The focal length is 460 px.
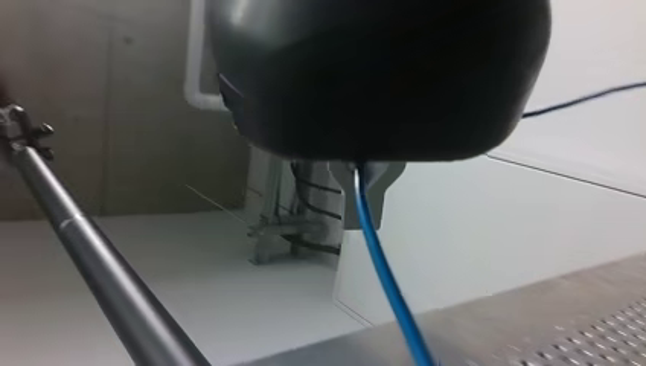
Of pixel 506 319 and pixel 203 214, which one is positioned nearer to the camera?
pixel 506 319

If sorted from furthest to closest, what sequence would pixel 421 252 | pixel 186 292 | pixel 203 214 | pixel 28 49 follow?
pixel 203 214 > pixel 28 49 > pixel 186 292 > pixel 421 252

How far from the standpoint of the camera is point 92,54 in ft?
6.574

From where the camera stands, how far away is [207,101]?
1574 millimetres

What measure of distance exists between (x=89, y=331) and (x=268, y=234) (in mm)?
806

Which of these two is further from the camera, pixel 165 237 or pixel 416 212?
pixel 165 237

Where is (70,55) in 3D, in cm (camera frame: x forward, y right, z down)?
(195.6, -108.4, -59.7)

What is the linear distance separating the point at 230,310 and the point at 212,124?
1198 mm

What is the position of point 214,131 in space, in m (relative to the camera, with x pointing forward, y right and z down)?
(2.453, -0.605, -0.348)

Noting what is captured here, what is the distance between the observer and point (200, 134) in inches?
94.86

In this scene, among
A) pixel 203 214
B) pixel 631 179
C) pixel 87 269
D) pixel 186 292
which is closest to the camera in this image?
pixel 87 269

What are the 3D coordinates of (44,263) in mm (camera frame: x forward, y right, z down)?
(1667, -1017, 235)

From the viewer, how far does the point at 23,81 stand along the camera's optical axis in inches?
73.92

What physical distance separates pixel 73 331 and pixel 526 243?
1253mm

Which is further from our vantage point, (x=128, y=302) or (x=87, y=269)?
(x=87, y=269)

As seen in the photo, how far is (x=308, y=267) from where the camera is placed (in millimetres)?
2016

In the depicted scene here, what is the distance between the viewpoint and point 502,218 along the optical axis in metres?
1.234

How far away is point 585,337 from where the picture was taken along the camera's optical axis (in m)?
0.296

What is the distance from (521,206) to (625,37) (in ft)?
1.596

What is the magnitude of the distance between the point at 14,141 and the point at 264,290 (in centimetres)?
125.7

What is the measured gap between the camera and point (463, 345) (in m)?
0.255

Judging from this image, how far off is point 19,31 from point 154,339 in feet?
6.762

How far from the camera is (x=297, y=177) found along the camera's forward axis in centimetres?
203.6
